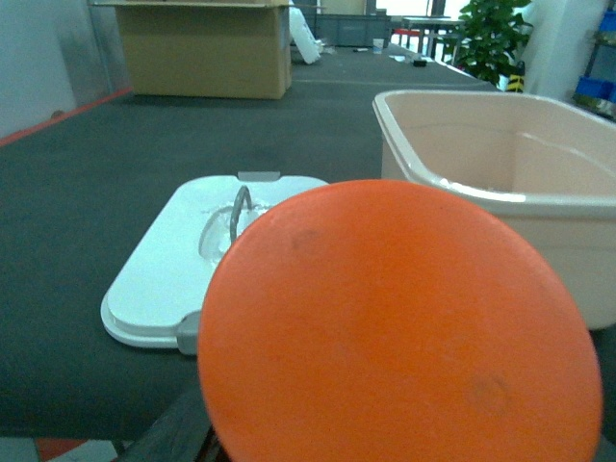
(1) The box located at (500, 173) or the capacitor located at (399, 328): which one is farther away from the camera?
Solution: box
(2) The point at (246, 123) or the point at (138, 277): which one is farther away from the camera?
Solution: point at (246, 123)
(3) The point at (195, 159) or the point at (271, 49): which one is farther away from the camera?
Solution: point at (271, 49)
(4) The point at (101, 148) or the point at (501, 385): which one is farther away from the camera?
Solution: point at (101, 148)
(5) please estimate depth for the point at (281, 69)
Measure in inches.
Solution: 46.7
(6) Give the 3D distance separating the point at (501, 385) and the point at (271, 49). Measure in inches.
Solution: 47.2
